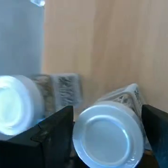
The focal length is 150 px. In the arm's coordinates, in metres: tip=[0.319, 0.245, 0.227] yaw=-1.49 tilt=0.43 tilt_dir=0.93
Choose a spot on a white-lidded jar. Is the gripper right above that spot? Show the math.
White-lidded jar: pixel (105, 135)
Where the gripper would land: (108, 111)
Offset right in the picture ≈ 0.004 m
Offset up in the picture ≈ -0.008 m
Picture right, in the arm's axes = (cos(yaw), sin(yaw)) = (cos(-1.49), sin(-1.49)) = (0.081, -0.997)
Picture up, in the arm's axes = (-sin(yaw), cos(yaw)) = (0.997, 0.081)
Move = offset right × picture right + offset up × picture up = 0.004 × (0.081, -0.997) + (-0.008) × (0.997, 0.081) = (-0.008, -0.005) m
Goal = tip + move = (0.319, 0.245) + (-0.008, -0.005) = (0.311, 0.240) m
Length of the move = √((-0.008)² + (-0.005)²) = 0.009 m
Lined up (within 0.02 m)? 0.009 < 0.02, so yes
